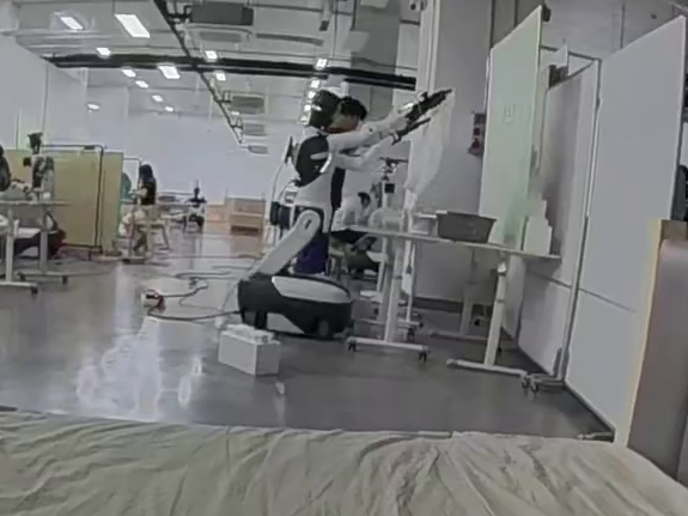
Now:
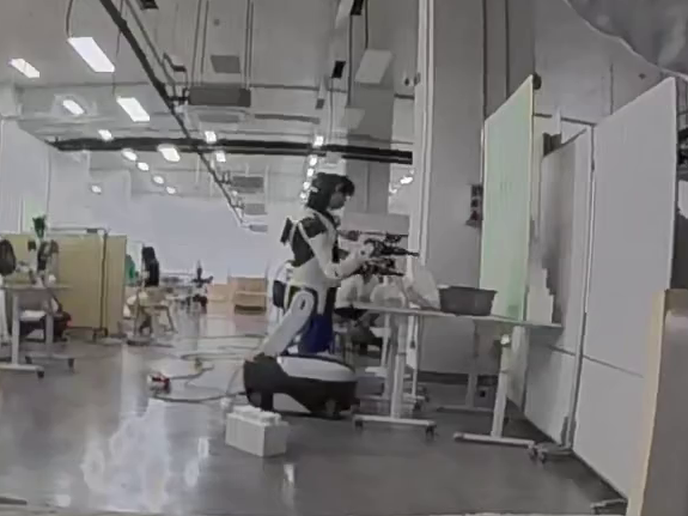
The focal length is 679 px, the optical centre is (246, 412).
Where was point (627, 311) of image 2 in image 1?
[625, 249]
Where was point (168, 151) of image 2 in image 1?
[167, 69]
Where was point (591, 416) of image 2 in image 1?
[584, 348]
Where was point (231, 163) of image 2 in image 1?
[232, 82]
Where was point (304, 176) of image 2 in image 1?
[306, 98]
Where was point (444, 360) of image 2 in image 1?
[440, 287]
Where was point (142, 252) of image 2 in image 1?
[139, 170]
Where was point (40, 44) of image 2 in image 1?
out of view
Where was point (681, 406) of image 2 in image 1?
[672, 336]
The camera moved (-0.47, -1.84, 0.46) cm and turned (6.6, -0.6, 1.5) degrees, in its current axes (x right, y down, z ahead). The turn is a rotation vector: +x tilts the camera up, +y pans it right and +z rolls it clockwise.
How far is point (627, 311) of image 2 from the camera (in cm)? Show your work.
Match in image 1: (625, 249)
Lens distortion: too large to triangulate
Depth by eye ≈ 264.6 cm
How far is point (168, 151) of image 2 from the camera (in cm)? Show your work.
Match in image 1: (167, 69)
Lens distortion: too large to triangulate
Depth by eye ≈ 712.2 cm
